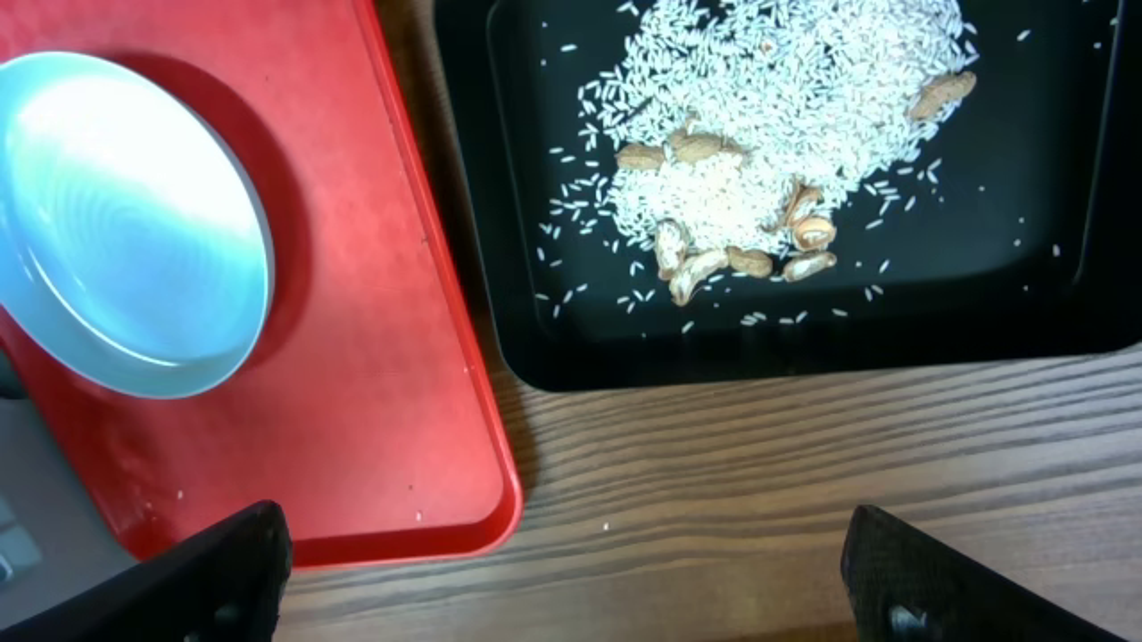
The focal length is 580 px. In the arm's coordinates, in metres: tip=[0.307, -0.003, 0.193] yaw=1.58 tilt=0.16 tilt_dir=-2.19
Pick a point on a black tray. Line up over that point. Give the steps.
Black tray: pixel (985, 302)
Going straight down, the gripper lands at: (621, 258)
Offset right in the image ≈ 0.167 m
Offset up in the image ≈ -0.014 m
Image right, in the arm's axes = (cos(yaw), sin(yaw)) = (cos(1.58), sin(1.58)) = (-0.009, 1.000)
Image up, in the arm's axes = (-sin(yaw), cos(yaw)) = (-1.000, -0.009)
Move = offset right × image right + offset up × image up = 0.167 × (-0.009, 1.000) + (-0.014) × (-1.000, -0.009) = (0.012, 0.167) m
New position = tip + move = (0.307, -0.003) + (0.012, 0.167) = (0.319, 0.164) m
Distance to move = √(0.012² + 0.167²) = 0.167 m
Lined up before moving (within 0.02 m)? 0.167 ≥ 0.02, so no
